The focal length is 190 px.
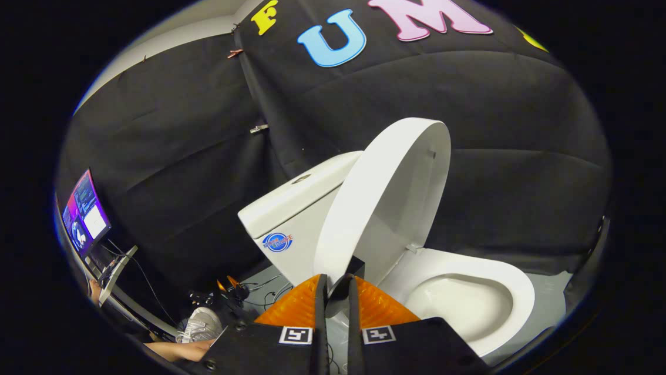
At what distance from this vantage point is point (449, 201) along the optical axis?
647 millimetres

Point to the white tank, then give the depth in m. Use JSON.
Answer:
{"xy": [292, 209], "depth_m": 0.339}

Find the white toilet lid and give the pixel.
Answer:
(386,197)

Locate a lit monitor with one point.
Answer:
(84,213)

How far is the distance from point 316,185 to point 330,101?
62.5 centimetres

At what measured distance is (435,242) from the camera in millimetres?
784

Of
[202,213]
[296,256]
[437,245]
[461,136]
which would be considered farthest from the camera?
[202,213]

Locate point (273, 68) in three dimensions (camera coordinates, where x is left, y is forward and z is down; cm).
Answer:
(36.4, 92.2, -84.1)

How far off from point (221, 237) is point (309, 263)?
87.4 cm

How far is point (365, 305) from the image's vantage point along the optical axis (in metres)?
0.089

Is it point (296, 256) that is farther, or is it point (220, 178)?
point (220, 178)

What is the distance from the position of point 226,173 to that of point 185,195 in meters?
0.288

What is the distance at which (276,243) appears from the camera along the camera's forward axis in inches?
12.76

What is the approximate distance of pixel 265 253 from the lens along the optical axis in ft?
1.034

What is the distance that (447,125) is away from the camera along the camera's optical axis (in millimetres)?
518

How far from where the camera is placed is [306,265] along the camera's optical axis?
36.3cm

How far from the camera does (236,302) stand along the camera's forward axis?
89.9 cm

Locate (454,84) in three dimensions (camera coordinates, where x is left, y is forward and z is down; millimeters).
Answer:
(-367, 424, -374)

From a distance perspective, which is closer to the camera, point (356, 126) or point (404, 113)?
point (404, 113)

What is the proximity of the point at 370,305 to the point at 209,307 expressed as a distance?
738mm
